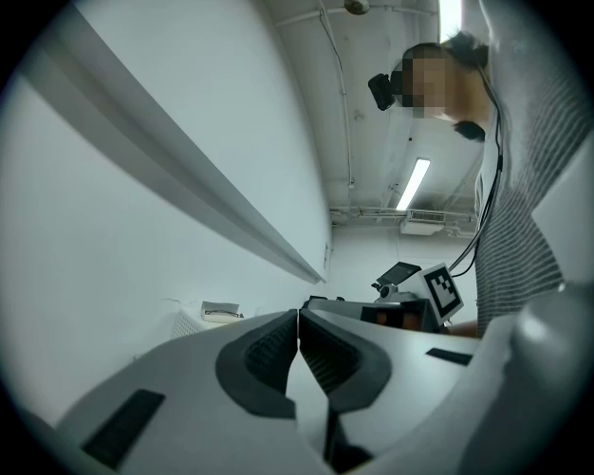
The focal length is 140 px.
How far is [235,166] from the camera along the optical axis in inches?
20.33

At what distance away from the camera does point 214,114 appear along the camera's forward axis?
372mm

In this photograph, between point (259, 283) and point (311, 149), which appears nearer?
point (259, 283)

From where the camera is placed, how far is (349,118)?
1.583 meters

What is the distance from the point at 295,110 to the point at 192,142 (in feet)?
4.184

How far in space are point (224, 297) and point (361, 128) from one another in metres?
2.533

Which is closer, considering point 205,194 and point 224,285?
point 205,194

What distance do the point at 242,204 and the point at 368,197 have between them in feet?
9.934

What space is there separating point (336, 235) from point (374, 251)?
112.5cm

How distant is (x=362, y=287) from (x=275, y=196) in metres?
3.143

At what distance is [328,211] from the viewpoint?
3217mm

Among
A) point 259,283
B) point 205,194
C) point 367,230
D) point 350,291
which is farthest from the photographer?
point 367,230

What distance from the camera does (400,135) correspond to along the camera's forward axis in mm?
1547

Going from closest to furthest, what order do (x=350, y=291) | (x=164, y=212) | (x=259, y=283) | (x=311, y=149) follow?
(x=164, y=212)
(x=259, y=283)
(x=311, y=149)
(x=350, y=291)

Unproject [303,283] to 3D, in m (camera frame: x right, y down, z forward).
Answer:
(0.092, 0.676, 2.055)

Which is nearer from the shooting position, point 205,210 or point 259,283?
point 205,210

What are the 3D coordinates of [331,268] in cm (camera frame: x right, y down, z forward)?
(90.1, 81.7, 361.0)

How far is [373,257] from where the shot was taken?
3296mm

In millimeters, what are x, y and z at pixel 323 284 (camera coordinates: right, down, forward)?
(642, 1170, 3385)

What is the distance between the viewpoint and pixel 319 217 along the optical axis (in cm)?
219.4

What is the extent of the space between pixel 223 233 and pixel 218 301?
0.365 metres

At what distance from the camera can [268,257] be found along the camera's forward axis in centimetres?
110.8

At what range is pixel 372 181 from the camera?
2504 millimetres
